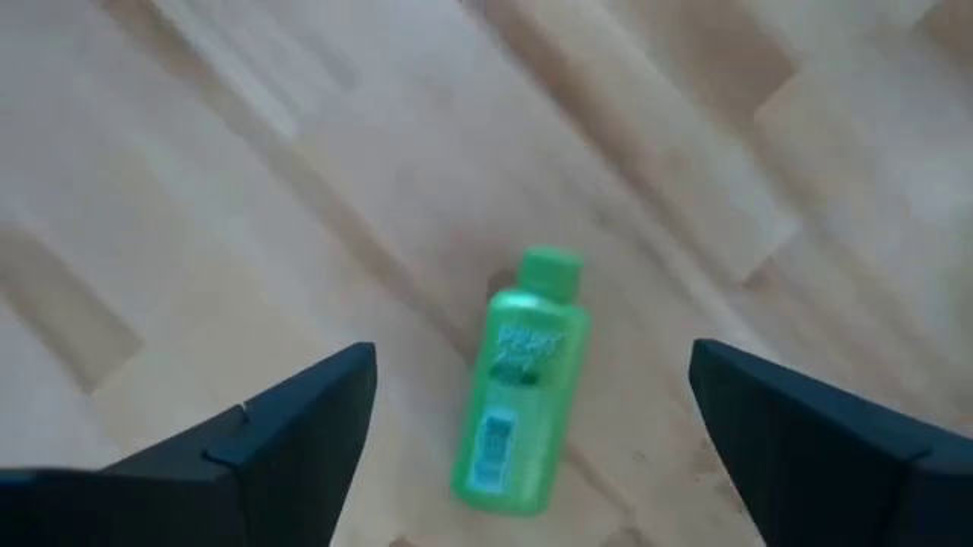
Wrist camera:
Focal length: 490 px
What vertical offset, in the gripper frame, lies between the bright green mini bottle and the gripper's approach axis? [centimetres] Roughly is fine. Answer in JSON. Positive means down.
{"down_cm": 5}

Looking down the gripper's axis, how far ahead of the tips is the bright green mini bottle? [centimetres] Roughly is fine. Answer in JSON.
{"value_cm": 5}

